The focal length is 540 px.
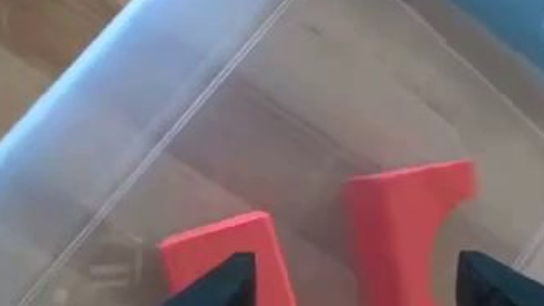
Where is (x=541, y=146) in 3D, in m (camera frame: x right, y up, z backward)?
(0.097, 0.002, -0.185)

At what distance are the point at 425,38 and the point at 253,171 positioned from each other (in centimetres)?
7.4

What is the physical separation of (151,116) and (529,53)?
13.1 centimetres

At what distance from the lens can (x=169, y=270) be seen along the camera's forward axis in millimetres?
134

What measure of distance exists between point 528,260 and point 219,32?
0.132 m

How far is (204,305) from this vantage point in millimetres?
79

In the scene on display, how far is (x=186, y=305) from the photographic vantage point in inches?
3.13

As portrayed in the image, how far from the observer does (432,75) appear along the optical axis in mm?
182

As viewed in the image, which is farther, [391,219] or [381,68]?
[381,68]

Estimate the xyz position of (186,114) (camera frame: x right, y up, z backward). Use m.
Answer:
(-0.027, 0.012, -0.172)

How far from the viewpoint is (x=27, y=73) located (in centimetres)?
16.8

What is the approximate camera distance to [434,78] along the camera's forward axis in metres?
0.182

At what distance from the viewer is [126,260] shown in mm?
167

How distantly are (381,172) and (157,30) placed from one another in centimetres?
8.5

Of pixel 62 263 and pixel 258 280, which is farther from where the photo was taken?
pixel 62 263

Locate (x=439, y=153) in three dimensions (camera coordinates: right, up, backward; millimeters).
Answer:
(57, 0, -181)

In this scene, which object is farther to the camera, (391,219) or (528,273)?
(528,273)

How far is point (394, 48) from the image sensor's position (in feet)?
0.595

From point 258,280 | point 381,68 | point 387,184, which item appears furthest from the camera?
point 381,68

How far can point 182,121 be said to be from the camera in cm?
17.2

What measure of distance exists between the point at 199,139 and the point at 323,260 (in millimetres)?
56

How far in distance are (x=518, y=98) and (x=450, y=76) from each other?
27mm

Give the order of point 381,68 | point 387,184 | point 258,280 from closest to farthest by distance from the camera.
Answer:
point 258,280 → point 387,184 → point 381,68
